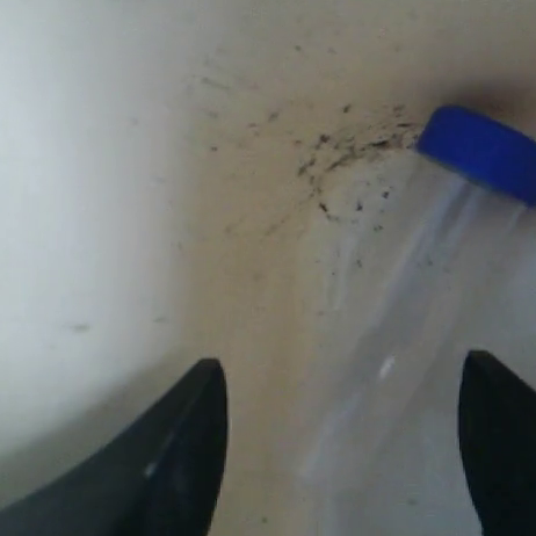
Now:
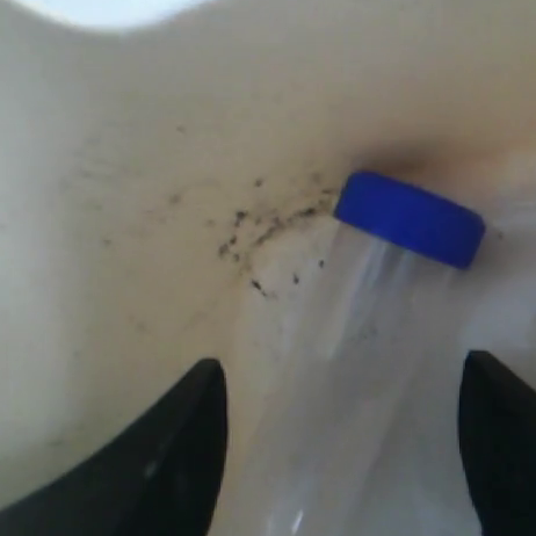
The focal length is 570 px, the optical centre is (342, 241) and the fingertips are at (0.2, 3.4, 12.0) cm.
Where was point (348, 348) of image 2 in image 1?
[406, 276]
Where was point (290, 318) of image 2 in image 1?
[350, 242]
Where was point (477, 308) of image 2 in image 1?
[532, 254]
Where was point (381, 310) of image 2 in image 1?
[442, 244]
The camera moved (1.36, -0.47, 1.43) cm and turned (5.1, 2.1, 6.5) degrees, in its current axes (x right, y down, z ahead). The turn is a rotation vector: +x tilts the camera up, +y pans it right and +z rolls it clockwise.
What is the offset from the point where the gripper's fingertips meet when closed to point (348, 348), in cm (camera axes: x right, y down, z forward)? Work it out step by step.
Match in image 1: (406, 276)
Lens distortion: small
Without the rotation = (406, 276) rotated by (-5.1, -2.1, -6.5) degrees = (392, 321)
Parallax in x = 392 - 348 = 44 px
Pixels from centre = 392 - 342 = 50 px
Depth = (focal length * move right - pixels from centre * move ahead) / parallax = (570 * 1.36 - 50 * 1.43) / 44 = (775.2 - 71.5) / 44 = 703.7 / 44 = 16.0 cm
Right of the camera = (x - centre x) * depth / focal length = (348 - 342) * 16.0 / 570 = 0.2 cm
Down from the camera = (y - centre y) * depth / focal length = (348 - 241) * 16.0 / 570 = 3.0 cm
From the fingertips = (right, down, depth) - fingertips = (0.2, 3.0, 16.0) - (0.2, 3.4, 12.0) = (0.0, -0.4, 4.0) cm
Is that point where the fingertips would close? no
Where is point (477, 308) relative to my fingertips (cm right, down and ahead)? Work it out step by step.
Match in image 1: (532, 254)
Lens distortion: small
Without the rotation = (532, 254) rotated by (-5.1, -2.1, -6.5) degrees = (513, 284)
Parallax in x = 513 - 477 = 36 px
Pixels from centre = 513 - 342 = 171 px
Depth = (focal length * move right - pixels from centre * move ahead) / parallax = (570 * 1.36 - 171 * 1.43) / 36 = (775.2 - 244.53) / 36 = 530.67 / 36 = 14.7 cm
Right of the camera = (x - centre x) * depth / focal length = (477 - 342) * 14.7 / 570 = 3.5 cm
Down from the camera = (y - centre y) * depth / focal length = (308 - 241) * 14.7 / 570 = 1.7 cm
From the fingertips = (right, down, depth) - fingertips = (3.5, 1.7, 14.7) - (0.2, 3.4, 12.0) = (3.3, -1.7, 2.7) cm
Is that point where the fingertips would close? no
